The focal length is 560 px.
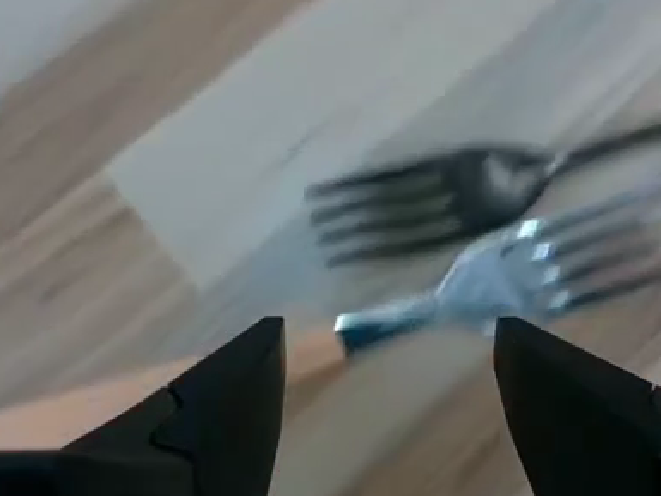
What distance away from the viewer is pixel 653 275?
138mm

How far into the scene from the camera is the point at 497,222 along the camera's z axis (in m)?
0.141

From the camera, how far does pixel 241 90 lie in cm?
14.9

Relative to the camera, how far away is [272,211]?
0.143 metres

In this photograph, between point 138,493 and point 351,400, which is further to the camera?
point 351,400

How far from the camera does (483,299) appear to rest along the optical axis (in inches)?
5.41

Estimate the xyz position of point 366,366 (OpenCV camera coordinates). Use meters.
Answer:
(0.009, 0.029, 0.136)

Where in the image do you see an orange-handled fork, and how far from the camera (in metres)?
[541,266], 0.139 metres

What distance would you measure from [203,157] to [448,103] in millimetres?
66

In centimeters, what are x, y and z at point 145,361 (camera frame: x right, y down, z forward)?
(-4.6, 2.8, 13.8)

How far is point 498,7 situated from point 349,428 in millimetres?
118

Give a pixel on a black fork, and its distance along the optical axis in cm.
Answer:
[473, 189], 14.2 cm

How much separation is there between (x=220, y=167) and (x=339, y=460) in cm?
7.9

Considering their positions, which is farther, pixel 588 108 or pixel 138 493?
pixel 588 108

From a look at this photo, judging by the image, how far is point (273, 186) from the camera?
0.473 feet

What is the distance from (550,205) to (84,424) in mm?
127

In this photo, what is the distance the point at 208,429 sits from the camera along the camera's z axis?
0.208 ft

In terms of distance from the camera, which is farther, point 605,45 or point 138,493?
point 605,45

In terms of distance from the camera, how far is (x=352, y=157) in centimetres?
14.5
